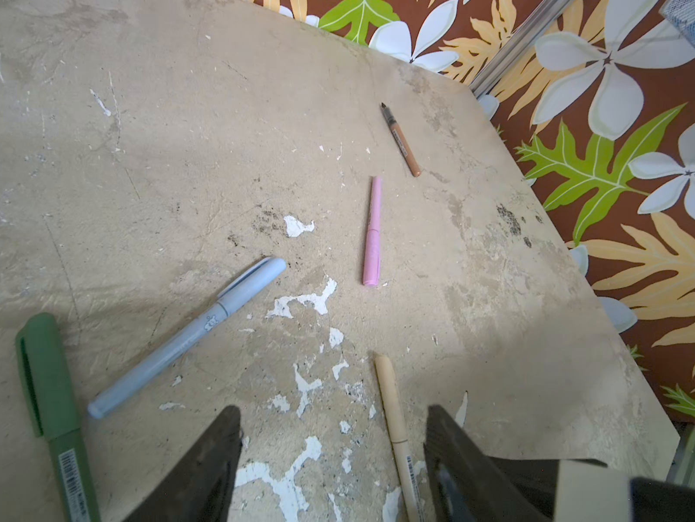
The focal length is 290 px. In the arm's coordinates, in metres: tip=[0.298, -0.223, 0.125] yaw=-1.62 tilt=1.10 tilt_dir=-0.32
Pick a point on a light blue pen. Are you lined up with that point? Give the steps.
Light blue pen: pixel (189, 336)
Where the gripper would land if lowered vertically: (246, 443)
Offset right in the picture ≈ -0.045 m
Offset up in the picture ≈ 0.052 m
Picture right, in the arm's axes = (cos(yaw), sin(yaw)) = (cos(-1.62), sin(-1.62)) = (-0.049, -0.999)
Picture up, in the arm's axes = (-sin(yaw), cos(yaw)) = (0.999, -0.049)
Move = offset right * picture right + offset up * picture up = -0.045 * (-0.049, -0.999) + 0.052 * (0.999, -0.049) = (0.054, 0.042) m
New position = tip + move = (0.298, -0.223) + (0.054, 0.042) = (0.352, -0.181) m
Distance to move = sqrt(0.054^2 + 0.042^2) = 0.068 m
Lined up (within 0.02 m)? 0.068 >= 0.02, so no
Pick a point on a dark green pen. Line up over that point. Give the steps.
Dark green pen: pixel (54, 407)
Where the gripper would land if lowered vertically: (246, 443)
Offset right in the picture ≈ -0.095 m
Offset up in the picture ≈ 0.013 m
Picture right, in the arm's axes = (cos(yaw), sin(yaw)) = (cos(-1.62), sin(-1.62)) = (-0.049, -0.999)
Picture up, in the arm's axes = (-sin(yaw), cos(yaw)) = (0.999, -0.049)
Move = offset right * picture right + offset up * picture up = -0.095 * (-0.049, -0.999) + 0.013 * (0.999, -0.049) = (0.018, 0.094) m
New position = tip + move = (0.298, -0.223) + (0.018, 0.094) = (0.316, -0.129) m
Distance to move = sqrt(0.018^2 + 0.094^2) = 0.096 m
Lined up before moving (within 0.02 m)? 0.096 >= 0.02, so no
